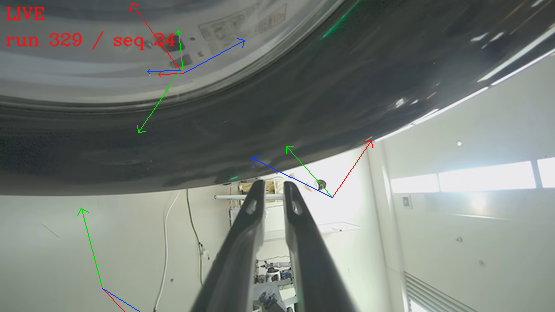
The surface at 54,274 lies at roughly 48.1 centimetres from the camera.
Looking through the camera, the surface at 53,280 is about 47.3 centimetres away.
